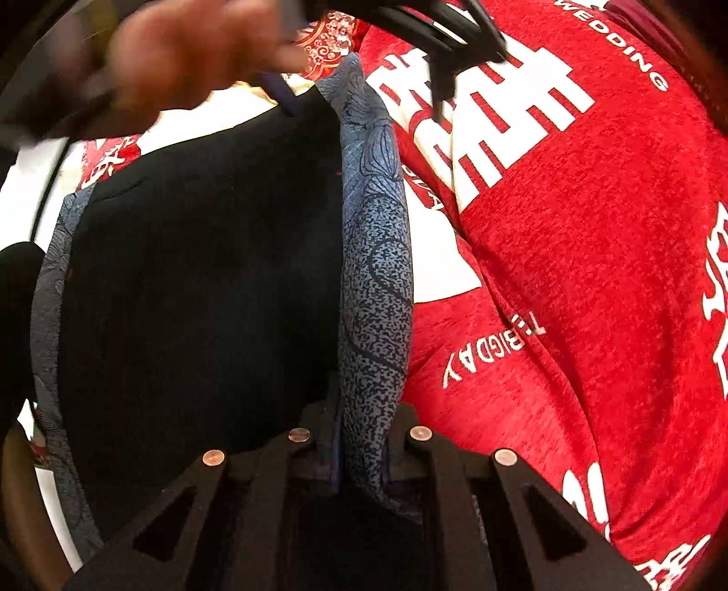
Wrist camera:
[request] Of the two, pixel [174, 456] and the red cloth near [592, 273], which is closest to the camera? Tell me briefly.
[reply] Looks like pixel [174, 456].
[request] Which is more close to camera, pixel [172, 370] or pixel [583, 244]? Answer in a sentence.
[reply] Pixel [172, 370] is in front.
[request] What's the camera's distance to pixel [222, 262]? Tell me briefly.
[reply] Depth: 13.8cm.
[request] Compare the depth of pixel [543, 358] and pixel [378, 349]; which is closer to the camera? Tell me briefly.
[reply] Pixel [378, 349], by the look of it.
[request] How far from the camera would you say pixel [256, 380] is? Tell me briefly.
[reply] 12.6cm, roughly.
